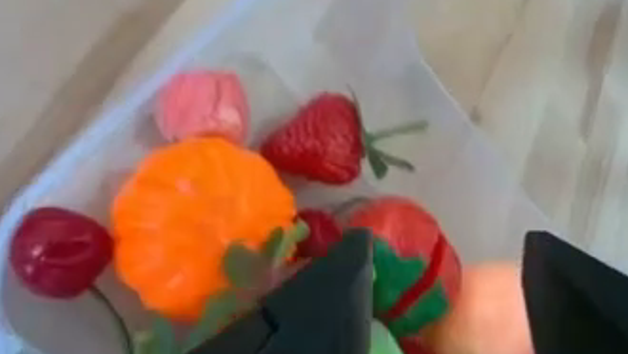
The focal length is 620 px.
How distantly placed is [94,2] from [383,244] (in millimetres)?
117

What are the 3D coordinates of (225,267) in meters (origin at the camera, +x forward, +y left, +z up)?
(0.165, 0.022, -0.023)

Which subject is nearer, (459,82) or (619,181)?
(459,82)

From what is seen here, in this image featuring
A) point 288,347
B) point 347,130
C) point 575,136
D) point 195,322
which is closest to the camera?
point 288,347

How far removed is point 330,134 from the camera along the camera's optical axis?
0.213m

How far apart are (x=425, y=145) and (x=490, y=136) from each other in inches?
1.81

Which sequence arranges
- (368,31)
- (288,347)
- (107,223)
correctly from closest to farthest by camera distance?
(288,347)
(107,223)
(368,31)

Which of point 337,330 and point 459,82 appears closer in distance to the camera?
point 337,330

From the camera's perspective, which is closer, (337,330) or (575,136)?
(337,330)

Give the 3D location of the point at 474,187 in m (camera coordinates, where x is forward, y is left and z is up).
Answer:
(0.285, -0.076, -0.005)

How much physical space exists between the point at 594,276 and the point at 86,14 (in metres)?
0.169

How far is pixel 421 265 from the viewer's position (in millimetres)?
199

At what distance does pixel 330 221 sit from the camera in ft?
0.662

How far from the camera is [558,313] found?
0.085 m

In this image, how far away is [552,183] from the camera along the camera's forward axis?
12.64 inches

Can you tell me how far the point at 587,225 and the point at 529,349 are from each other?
0.143 meters

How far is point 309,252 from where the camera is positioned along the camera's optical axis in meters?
0.184

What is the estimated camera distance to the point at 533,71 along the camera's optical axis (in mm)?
325

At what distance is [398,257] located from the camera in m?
0.196

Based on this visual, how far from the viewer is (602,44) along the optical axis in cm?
37.3

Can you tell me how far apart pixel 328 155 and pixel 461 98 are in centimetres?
10.6

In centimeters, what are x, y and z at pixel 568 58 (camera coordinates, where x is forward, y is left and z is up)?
(34.7, -15.1, 7.1)

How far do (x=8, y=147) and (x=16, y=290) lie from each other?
0.039 meters
